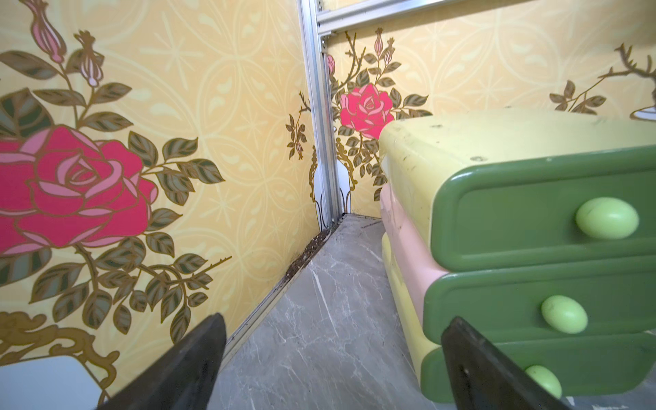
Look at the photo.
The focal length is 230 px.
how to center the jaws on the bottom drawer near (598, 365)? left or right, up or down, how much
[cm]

right: 22.9 cm and down: 11.9 cm

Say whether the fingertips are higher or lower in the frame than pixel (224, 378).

higher

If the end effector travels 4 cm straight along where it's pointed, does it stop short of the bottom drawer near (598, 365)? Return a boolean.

true

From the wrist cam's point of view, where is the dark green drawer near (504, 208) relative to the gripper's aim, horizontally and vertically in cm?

right: 10.8 cm and up: 1.9 cm

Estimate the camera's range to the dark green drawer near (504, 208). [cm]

14.2 cm

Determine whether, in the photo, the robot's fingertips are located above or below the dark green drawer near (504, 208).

below

